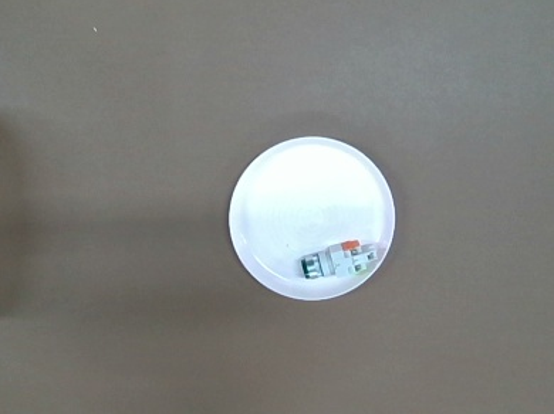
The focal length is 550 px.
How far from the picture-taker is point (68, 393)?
2.217 ft

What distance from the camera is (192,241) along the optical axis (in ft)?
2.113

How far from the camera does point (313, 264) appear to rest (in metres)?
0.616

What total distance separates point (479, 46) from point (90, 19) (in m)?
0.425

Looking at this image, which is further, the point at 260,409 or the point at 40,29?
the point at 260,409

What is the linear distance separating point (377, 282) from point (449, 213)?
0.373 ft

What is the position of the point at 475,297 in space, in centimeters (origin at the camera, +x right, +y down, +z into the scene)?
(23.0, 10.5, 63.6)

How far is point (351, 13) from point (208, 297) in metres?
0.357

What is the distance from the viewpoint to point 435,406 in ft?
2.149

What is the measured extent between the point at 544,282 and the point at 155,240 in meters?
0.454

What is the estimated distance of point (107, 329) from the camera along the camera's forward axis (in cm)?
66.3

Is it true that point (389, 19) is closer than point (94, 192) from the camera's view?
Yes

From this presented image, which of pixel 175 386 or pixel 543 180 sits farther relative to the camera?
pixel 175 386

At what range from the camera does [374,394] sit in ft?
2.155

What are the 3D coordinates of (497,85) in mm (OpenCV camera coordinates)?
(238, -130, 606)

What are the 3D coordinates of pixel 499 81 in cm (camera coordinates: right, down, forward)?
(23.9, -13.4, 60.6)

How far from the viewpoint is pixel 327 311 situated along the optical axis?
0.646m

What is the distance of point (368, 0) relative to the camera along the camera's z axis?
602 mm

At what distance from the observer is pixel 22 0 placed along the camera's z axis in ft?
2.031

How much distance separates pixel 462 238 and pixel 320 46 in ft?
0.878

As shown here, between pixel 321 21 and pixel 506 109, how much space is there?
222mm
